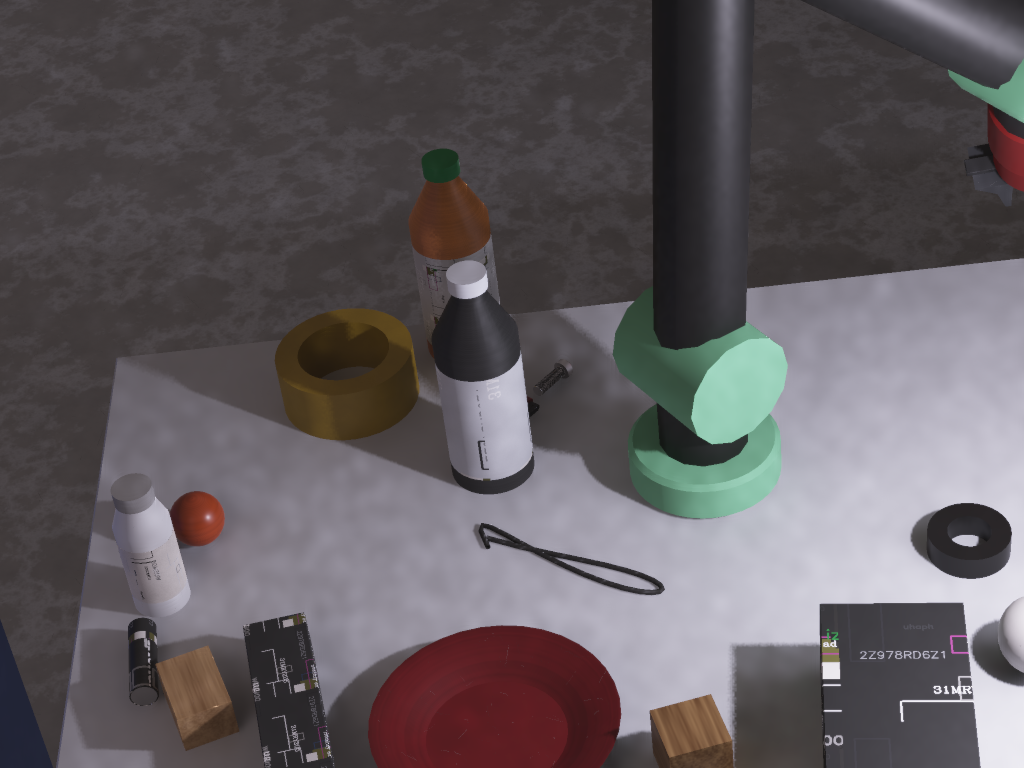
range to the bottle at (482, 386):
1.6 m
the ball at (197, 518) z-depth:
1.7 m
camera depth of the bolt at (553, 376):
1.8 m
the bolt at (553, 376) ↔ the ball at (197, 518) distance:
0.3 m
